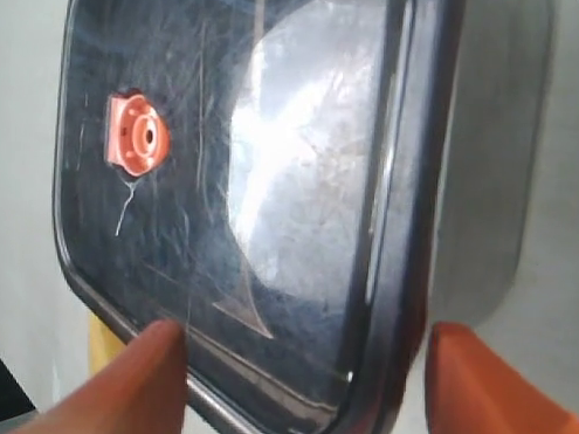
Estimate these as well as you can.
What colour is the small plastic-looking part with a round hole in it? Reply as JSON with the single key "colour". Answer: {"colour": "orange-red"}
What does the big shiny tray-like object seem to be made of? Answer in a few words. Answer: Dark, shiny metal or plastic
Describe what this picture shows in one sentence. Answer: A small orange-red part with a round hole lies on a scuffed, shiny dark tray-like object with a raised rim, on a pale grey surface, with blurry dark gripper fingers at the bottom of the view.
Which one is farther, camera-wise: the spot at pixel (260,206) or the surface at (131,100)? Reply in plain English. Answer: Of the spot at pixel (260,206) and the surface at (131,100), the camera is farther from the surface at (131,100).
